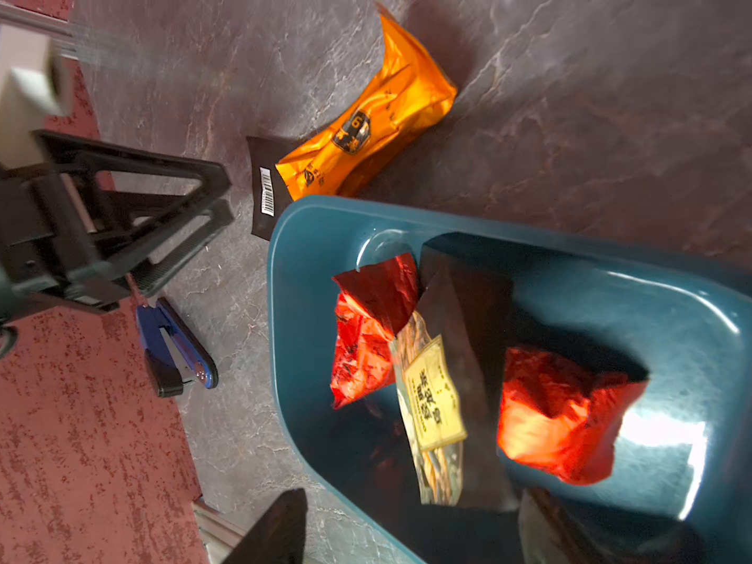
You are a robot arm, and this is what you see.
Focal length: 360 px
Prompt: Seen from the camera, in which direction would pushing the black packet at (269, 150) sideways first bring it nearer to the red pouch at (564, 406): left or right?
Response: right

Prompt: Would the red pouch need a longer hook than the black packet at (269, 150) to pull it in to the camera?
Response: no

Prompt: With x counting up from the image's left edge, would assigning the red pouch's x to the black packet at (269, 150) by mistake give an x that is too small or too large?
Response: too large

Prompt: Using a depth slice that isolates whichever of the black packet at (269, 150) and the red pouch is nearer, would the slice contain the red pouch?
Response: yes

